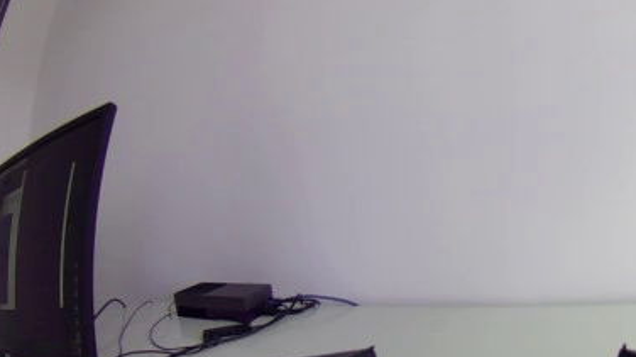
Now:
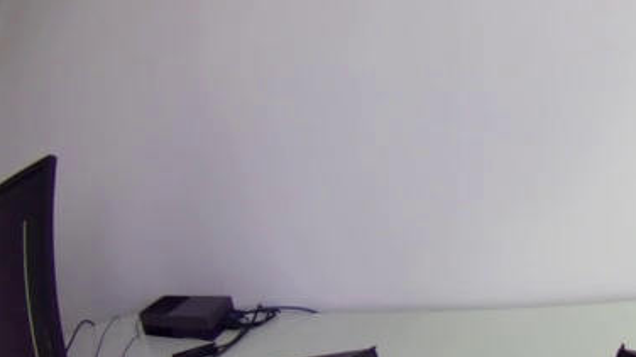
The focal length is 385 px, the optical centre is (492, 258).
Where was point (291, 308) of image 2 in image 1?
[330, 299]
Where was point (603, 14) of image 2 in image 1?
out of view
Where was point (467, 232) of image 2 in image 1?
[512, 225]
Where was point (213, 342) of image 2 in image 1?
[247, 323]
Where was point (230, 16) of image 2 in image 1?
[288, 15]
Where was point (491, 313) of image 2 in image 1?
[534, 309]
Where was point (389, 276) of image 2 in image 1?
[433, 269]
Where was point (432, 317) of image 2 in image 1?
[474, 310]
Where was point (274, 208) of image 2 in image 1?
[321, 197]
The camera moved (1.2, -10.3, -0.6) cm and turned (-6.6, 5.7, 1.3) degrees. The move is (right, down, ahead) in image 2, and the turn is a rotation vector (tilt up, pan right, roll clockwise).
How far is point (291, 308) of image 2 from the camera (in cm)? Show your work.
Match in image 1: (330, 299)
Lens distortion: too large to triangulate
Depth by eye ~ 77.7 cm
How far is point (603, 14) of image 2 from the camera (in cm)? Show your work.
Match in image 1: out of view, so can't triangulate
Depth by eye ~ 63.2 cm
